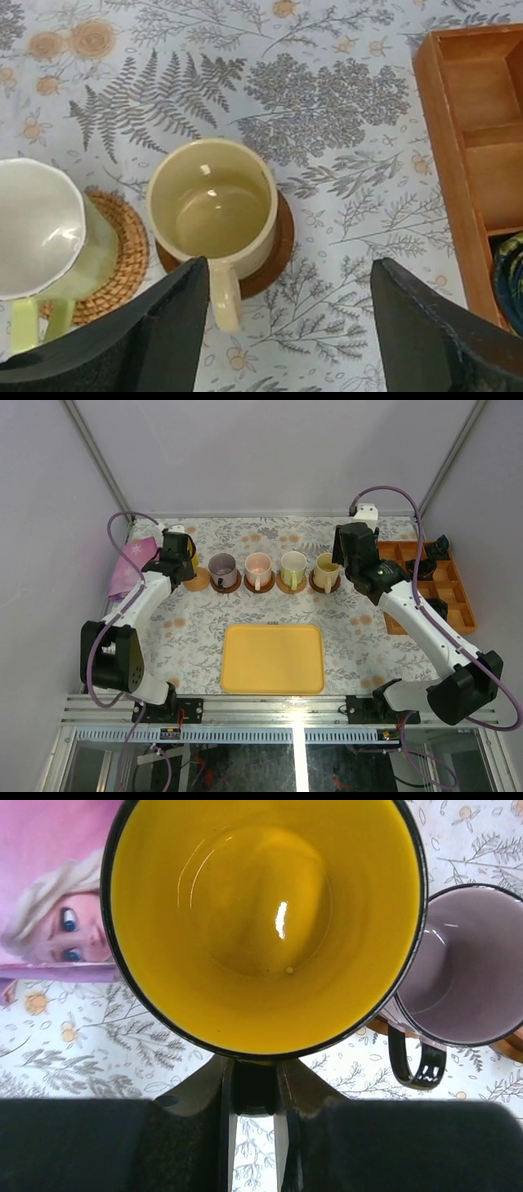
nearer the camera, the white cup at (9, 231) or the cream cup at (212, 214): white cup
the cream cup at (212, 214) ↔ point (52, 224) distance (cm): 12.0
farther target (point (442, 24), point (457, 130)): point (442, 24)
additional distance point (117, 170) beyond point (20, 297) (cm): 14.7
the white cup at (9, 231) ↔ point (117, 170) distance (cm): 10.1
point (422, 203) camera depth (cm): 41.8
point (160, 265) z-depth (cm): 40.5
